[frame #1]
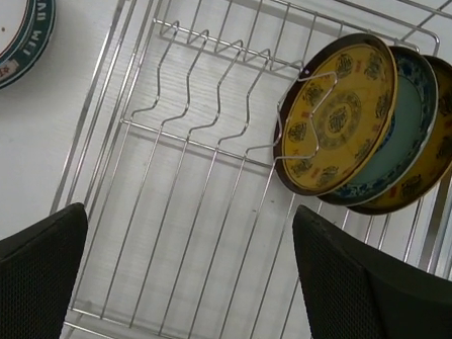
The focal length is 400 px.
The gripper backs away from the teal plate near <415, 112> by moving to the left.
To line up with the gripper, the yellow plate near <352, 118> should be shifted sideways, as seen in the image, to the left.
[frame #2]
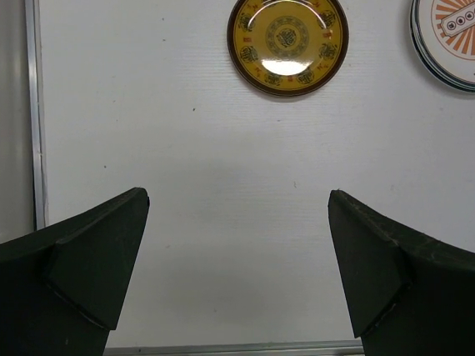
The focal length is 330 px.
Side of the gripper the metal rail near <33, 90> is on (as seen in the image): left
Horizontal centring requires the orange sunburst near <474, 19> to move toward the left.
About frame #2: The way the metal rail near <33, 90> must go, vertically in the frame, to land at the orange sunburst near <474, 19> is up.
